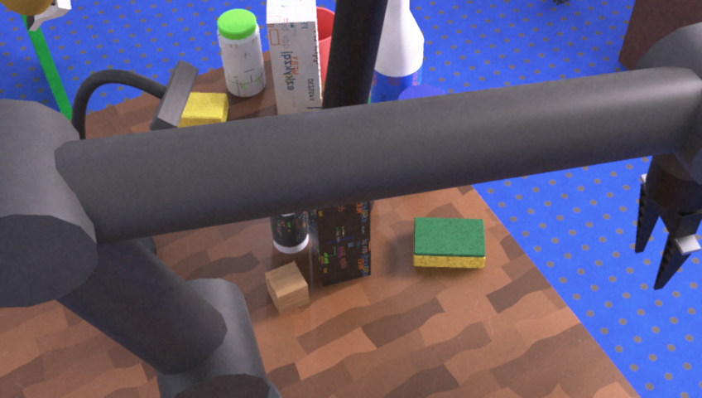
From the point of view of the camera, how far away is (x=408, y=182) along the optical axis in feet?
2.34

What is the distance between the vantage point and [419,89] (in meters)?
1.23

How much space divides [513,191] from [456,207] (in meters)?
1.15

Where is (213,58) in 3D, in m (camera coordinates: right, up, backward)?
(-0.440, 0.451, -2.748)

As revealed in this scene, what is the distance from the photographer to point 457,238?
1.18 m

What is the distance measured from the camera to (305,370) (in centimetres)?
109.9

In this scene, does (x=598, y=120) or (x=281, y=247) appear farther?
(x=281, y=247)

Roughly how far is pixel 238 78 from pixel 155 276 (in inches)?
26.76

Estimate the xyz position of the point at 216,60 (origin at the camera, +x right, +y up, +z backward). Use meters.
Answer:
(-0.431, 0.445, -2.743)

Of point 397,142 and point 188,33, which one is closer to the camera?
point 397,142

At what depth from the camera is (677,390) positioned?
78.24 inches

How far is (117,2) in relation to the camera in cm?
293.8

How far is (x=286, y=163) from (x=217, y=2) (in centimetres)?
238.2

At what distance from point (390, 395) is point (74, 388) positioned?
0.40m

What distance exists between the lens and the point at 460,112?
0.72 meters

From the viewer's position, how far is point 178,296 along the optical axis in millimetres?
781

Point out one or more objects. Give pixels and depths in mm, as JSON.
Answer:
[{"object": "cube", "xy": [287, 288], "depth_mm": 1126}, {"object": "box", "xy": [294, 55], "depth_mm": 1288}]

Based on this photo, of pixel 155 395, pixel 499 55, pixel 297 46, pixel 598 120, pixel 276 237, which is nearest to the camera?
pixel 598 120
